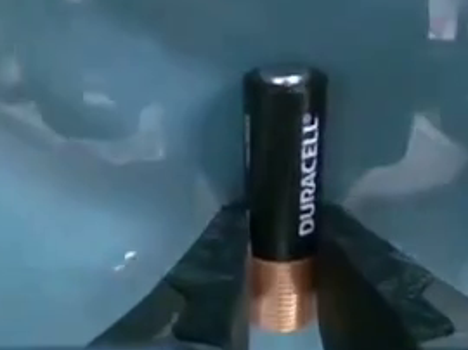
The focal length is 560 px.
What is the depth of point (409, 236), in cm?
11.0
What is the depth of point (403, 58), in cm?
9.5
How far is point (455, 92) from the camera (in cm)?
9.7
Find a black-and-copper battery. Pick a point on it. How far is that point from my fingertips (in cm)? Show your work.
Where the fingertips would meet: at (287, 230), depth: about 10.9 cm
Black-and-copper battery: at (285, 89), depth: about 9.0 cm
Ahead = object depth - fingertip depth = 9.0 - 10.9 = -1.9 cm
Right of the fingertips: about -0.2 cm
Down from the fingertips: about -2.6 cm
Straight-line distance = sqrt(ahead^2 + right^2 + down^2) = sqrt((-1.9)^2 + (-0.2)^2 + (-2.6)^2) = 3.2 cm
